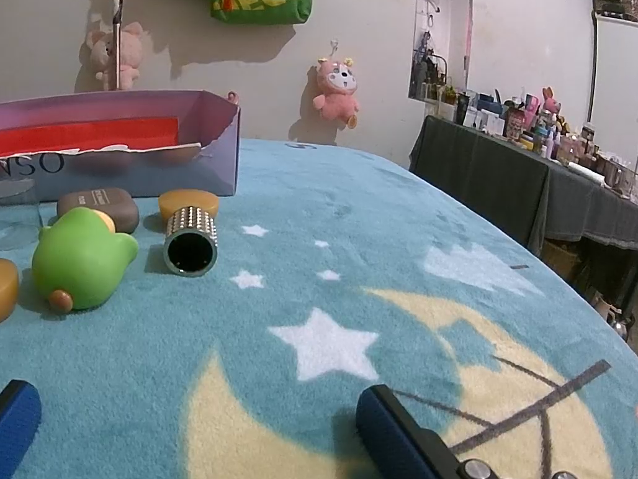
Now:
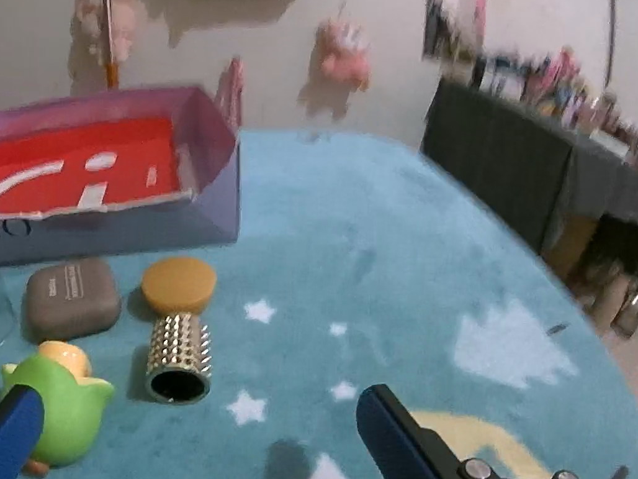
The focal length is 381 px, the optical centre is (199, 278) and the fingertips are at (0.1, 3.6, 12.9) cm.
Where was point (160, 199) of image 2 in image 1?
[175, 147]
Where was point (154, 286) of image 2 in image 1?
[168, 200]
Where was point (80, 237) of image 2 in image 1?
[101, 181]
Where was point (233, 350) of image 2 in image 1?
[234, 248]
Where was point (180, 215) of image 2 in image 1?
[189, 166]
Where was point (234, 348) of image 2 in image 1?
[235, 247]
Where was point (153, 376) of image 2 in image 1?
[171, 241]
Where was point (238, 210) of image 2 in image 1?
[236, 165]
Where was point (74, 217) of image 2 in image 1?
[101, 158]
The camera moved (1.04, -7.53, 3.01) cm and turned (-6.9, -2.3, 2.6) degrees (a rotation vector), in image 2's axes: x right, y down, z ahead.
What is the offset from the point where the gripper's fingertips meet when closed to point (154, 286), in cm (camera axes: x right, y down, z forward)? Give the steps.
Same point in image 1: (168, 200)
Lens distortion: small
Without the rotation = (168, 200) rotated by (6.9, 2.3, -2.6) degrees = (178, 152)
Disparity in y = 152 - 286 = -134 px
Pixels from centre = 152 - 278 = -126 px
Depth = (focal length * move down - pixels from centre * move ahead) / disparity = (381 * (-7.53) - (-126) * 3.01) / (-134) = (-2868.93 - (-379.26)) / (-134) = -2489.67 / (-134) = 18.6 cm
Right of the camera = (x - centre x) * depth / focal length = (154 - 199) * 18.6 / 381 = -2.2 cm
Down from the camera = (y - centre y) * depth / focal length = (286 - 278) * 18.6 / 381 = 0.4 cm
From the fingertips = (right, down, depth) - fingertips = (-2.2, 0.4, 18.6) - (0.1, 3.6, 12.9) = (-2.3, -3.2, 5.7) cm
Between the fingers? no
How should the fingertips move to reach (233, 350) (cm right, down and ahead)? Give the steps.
Same point in image 1: (234, 248)
Lens distortion: small
Without the rotation = (234, 248) rotated by (6.9, 2.3, -2.6) degrees = (248, 199)
Disparity in y = 199 - 350 = -151 px
Pixels from centre = 199 - 278 = -79 px
Depth = (focal length * move down - pixels from centre * move ahead) / disparity = (381 * (-7.53) - (-79) * 3.01) / (-151) = (-2868.93 - (-237.79)) / (-151) = -2631.14 / (-151) = 17.4 cm
Right of the camera = (x - centre x) * depth / focal length = (233 - 199) * 17.4 / 381 = 1.6 cm
Down from the camera = (y - centre y) * depth / focal length = (350 - 278) * 17.4 / 381 = 3.3 cm
From the fingertips = (right, down, depth) - fingertips = (1.6, 3.3, 17.4) - (0.1, 3.6, 12.9) = (1.5, -0.3, 4.5) cm
Between the fingers? no
